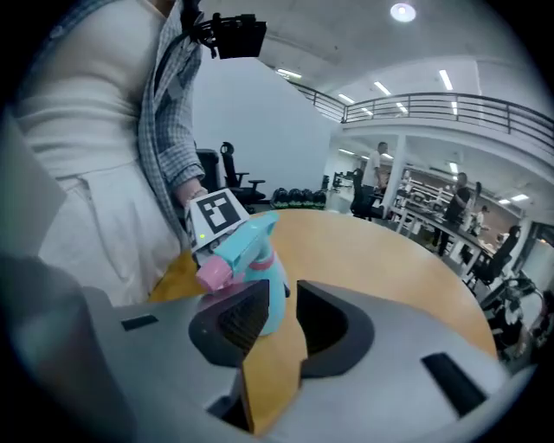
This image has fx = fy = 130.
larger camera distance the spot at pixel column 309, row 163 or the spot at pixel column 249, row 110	the spot at pixel column 309, row 163
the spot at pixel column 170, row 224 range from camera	0.8 feet
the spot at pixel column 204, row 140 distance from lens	6.2 feet
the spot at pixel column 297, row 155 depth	9.1 feet
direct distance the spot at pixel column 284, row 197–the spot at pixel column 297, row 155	3.3 feet
